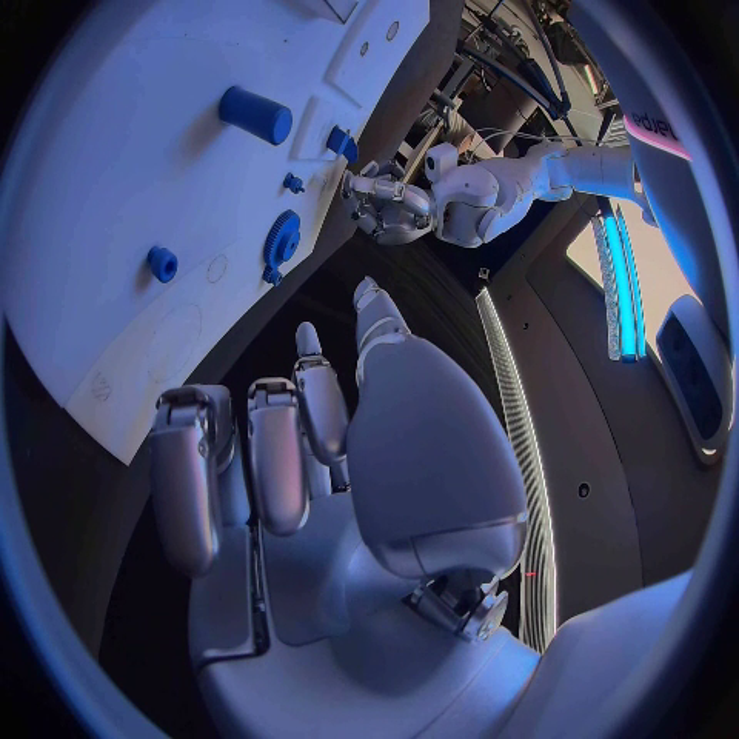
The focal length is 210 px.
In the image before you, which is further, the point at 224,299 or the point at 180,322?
the point at 224,299

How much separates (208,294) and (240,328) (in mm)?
113

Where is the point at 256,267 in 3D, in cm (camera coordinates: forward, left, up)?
(21.0, 12.3, 9.3)

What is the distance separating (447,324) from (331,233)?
4.445ft

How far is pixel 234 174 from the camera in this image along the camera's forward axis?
0.104 meters

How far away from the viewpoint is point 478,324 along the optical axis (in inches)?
83.43

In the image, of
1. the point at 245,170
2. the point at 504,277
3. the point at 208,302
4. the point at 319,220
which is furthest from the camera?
the point at 504,277

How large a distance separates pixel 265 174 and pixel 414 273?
1620 mm

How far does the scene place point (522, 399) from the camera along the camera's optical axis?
152.1 cm

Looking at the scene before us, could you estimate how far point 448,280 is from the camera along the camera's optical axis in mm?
2088

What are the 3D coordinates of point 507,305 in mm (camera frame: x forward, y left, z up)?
(2021, -1655, 576)

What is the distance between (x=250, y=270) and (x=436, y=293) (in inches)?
68.27

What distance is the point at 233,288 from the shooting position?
185mm

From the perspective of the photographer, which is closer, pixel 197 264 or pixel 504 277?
pixel 197 264

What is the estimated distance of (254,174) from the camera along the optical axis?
0.403 feet

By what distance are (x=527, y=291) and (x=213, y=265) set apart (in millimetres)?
2577

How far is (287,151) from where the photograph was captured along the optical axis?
0.455ft

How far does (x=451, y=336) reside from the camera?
5.015 ft

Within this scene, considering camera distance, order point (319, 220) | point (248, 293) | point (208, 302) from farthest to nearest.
1. point (319, 220)
2. point (248, 293)
3. point (208, 302)

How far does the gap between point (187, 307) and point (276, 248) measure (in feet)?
0.381

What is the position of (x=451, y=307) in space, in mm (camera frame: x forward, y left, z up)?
(1798, -818, 452)

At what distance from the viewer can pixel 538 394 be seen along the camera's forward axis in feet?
4.595

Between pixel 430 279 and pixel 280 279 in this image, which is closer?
pixel 280 279
